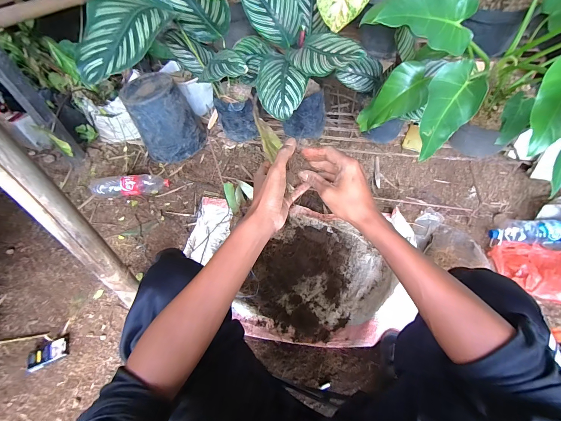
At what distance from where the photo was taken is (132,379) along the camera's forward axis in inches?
11.56

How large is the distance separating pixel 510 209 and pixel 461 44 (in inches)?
33.01

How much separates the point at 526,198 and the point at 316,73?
1.042 m

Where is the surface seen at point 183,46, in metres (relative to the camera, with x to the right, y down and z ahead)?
(-0.283, -0.479, 0.792)

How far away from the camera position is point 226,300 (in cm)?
35.1

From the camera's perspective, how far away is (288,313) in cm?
84.9

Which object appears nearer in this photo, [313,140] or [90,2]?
[90,2]

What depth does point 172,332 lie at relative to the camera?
31.8cm

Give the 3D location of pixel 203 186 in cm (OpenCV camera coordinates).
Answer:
(-35.5, -11.2, 125.4)

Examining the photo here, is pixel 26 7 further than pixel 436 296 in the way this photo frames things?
Yes

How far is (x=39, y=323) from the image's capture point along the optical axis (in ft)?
2.865

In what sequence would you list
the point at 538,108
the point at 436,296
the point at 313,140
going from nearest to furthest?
the point at 436,296
the point at 538,108
the point at 313,140

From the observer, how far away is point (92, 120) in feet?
4.498

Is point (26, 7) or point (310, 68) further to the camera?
point (26, 7)

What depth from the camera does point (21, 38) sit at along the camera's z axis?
4.629 ft

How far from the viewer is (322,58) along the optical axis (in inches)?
25.10

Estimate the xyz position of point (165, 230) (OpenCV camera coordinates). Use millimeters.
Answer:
(-467, 83, 1107)

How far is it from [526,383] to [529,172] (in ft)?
4.016

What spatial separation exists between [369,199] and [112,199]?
125.4 cm

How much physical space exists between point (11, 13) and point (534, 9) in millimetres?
1659

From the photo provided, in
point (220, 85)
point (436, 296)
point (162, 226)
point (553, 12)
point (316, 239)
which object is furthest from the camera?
point (162, 226)

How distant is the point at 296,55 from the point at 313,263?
0.624m

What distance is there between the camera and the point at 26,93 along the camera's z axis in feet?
3.611
